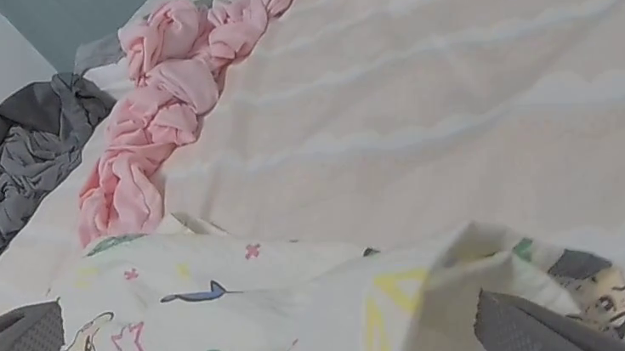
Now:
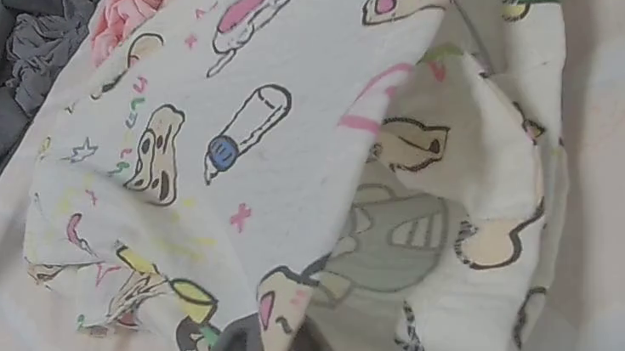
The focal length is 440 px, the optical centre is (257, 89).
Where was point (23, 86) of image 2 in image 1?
[4, 205]
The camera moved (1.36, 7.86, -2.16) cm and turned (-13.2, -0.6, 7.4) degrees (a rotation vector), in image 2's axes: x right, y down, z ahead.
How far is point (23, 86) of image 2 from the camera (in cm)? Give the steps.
Same point in image 1: (4, 205)
Lens distortion: too large to triangulate
Estimated depth ≈ 58.9 cm
